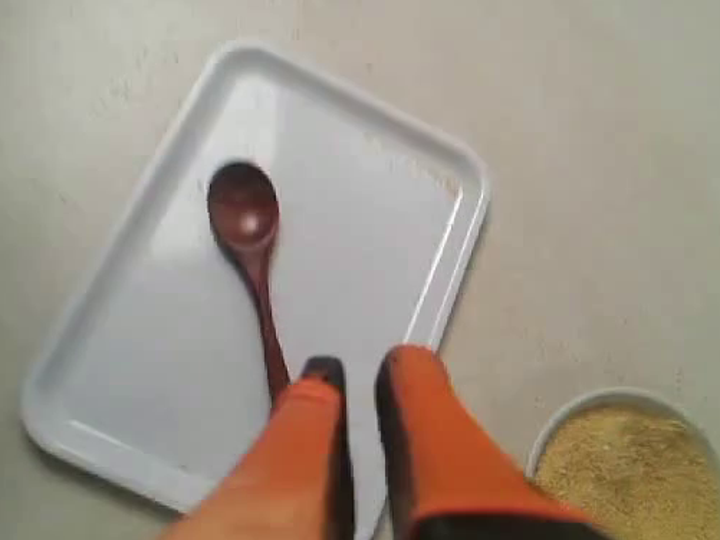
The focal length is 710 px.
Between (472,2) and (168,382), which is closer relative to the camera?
(168,382)

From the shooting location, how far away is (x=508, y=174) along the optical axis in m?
0.460

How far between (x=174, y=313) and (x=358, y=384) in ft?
0.354

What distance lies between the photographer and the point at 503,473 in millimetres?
82

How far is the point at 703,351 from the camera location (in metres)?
0.461

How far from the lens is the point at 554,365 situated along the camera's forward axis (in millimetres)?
435

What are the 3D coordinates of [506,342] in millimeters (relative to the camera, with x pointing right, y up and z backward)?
(88, -43, -431)

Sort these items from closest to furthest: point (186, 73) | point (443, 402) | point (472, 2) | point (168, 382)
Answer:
point (443, 402) → point (168, 382) → point (186, 73) → point (472, 2)

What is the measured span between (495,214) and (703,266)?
14.9 cm

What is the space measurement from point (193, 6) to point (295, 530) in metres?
0.421

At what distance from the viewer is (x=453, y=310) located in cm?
42.9

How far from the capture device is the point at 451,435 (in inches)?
3.55

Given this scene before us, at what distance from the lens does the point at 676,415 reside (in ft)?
1.283

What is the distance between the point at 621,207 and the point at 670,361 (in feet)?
0.338

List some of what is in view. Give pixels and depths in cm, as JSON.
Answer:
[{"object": "white bowl", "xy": [546, 433], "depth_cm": 36.8}, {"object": "white tray", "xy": [148, 349], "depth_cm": 37.9}, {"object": "wooden spoon", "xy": [250, 249], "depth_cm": 39.3}]

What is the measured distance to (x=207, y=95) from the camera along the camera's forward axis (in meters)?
0.418

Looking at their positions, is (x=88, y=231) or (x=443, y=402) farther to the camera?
(x=88, y=231)

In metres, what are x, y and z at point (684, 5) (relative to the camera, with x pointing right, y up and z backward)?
(0.248, 0.202, -0.531)
